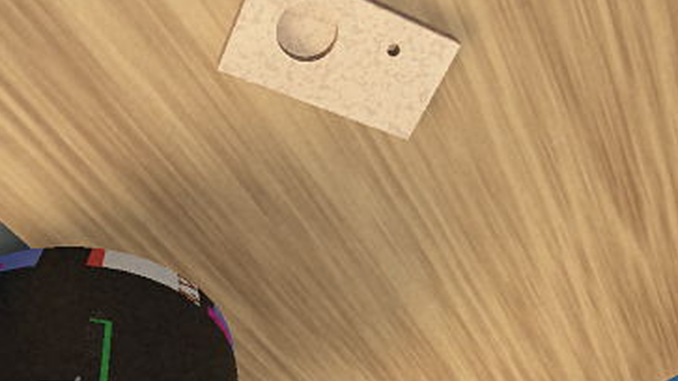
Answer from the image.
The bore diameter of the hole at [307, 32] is 0.019 m.
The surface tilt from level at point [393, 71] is 0°.
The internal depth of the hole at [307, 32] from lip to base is 0.004 m.
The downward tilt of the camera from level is 57°.
